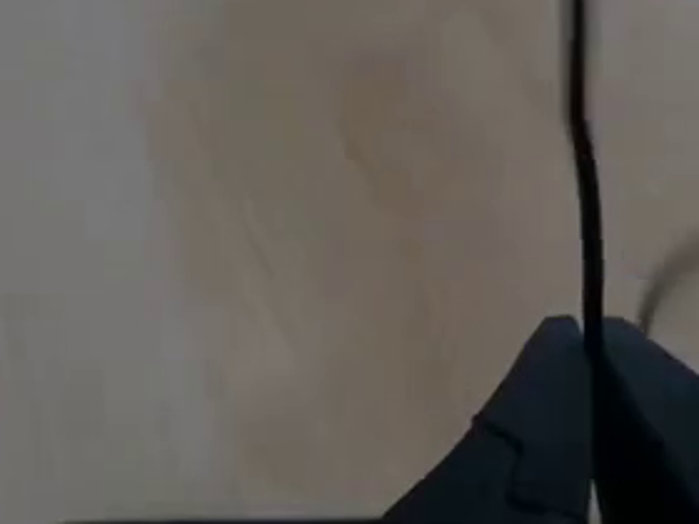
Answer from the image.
[request] Is pixel (520, 165) out past 300 mm from the camera?
A: No
B: Yes
[reply] A
[request] quick q: pixel (66, 365) under 90 mm from the cam?
A: Yes
B: No
[reply] B
[request] Please give distance of pixel (520, 165) from pixel (373, 505).
A: 80 mm
B: 116 mm
[reply] A
[request] Quick check: how far is pixel (308, 21) from pixel (188, 385)?
A: 201 mm
B: 100 mm
C: 406 mm
[reply] B
